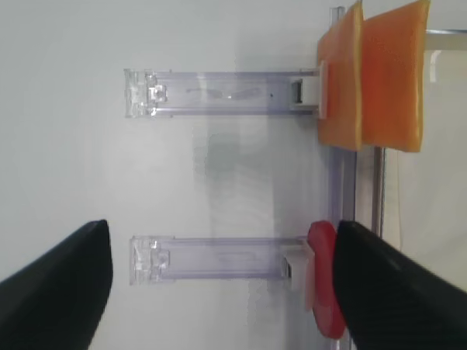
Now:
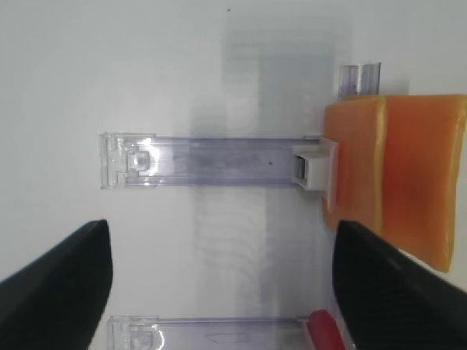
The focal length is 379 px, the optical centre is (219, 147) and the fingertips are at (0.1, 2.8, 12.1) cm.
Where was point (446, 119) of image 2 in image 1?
[412, 22]
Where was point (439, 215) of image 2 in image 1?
[409, 101]
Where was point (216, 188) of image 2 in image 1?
[225, 117]
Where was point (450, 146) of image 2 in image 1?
[415, 42]
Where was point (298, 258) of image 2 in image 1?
[297, 182]
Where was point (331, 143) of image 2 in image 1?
[321, 62]
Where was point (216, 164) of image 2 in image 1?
[224, 97]
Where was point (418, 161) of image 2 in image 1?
[391, 62]
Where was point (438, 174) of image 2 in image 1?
[407, 67]
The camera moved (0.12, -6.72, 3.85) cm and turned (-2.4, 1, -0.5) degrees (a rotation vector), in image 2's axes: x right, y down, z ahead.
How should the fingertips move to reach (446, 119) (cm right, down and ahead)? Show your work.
In image 1: (412, 22)
Lens distortion: small
With the camera's turn undone = (412, 22) rotated by (2.4, -1, 0.5) degrees = (408, 7)
Parallax in y = 7 - 119 = -112 px
Pixels from centre = 7 - 147 = -140 px
Depth = (focal length * move down - pixels from centre * move ahead) / parallax = (379 * (-6.72) - (-140) * 3.85) / (-112) = (-2546.88 - (-539)) / (-112) = -2007.88 / (-112) = 17.9 cm
Right of the camera = (x - centre x) * depth / focal length = (446 - 219) * 17.9 / 379 = 10.7 cm
Down from the camera = (y - centre y) * depth / focal length = (119 - 147) * 17.9 / 379 = -1.3 cm
Offset = (right, down, depth) - fingertips = (10.7, -1.3, 17.9) - (0.1, 2.8, 12.1) = (10.6, -4.1, 5.8) cm
Between the fingers? no
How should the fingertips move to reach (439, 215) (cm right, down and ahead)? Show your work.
In image 1: (409, 101)
Lens distortion: small
With the camera's turn undone = (409, 101) rotated by (2.4, -1, 0.5) degrees = (402, 87)
Parallax in y = 87 - 215 = -128 px
Pixels from centre = 87 - 147 = -60 px
Depth = (focal length * move down - pixels from centre * move ahead) / parallax = (379 * (-6.72) - (-60) * 3.85) / (-128) = (-2546.88 - (-231)) / (-128) = -2315.88 / (-128) = 18.1 cm
Right of the camera = (x - centre x) * depth / focal length = (439 - 219) * 18.1 / 379 = 10.5 cm
Down from the camera = (y - centre y) * depth / focal length = (215 - 147) * 18.1 / 379 = 3.2 cm
Offset = (right, down, depth) - fingertips = (10.5, 3.2, 18.1) - (0.1, 2.8, 12.1) = (10.4, 0.4, 6.0) cm
Between the fingers? no
